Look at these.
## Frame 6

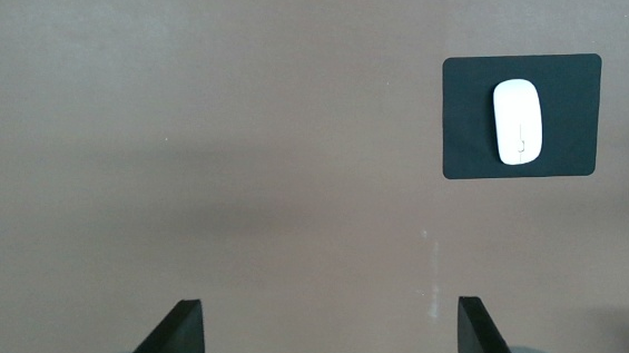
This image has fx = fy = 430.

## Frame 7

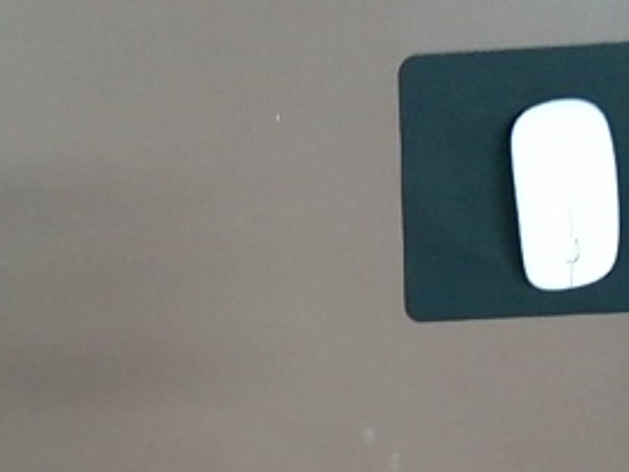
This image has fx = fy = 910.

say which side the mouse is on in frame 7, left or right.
right

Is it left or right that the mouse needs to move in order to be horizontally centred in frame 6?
left

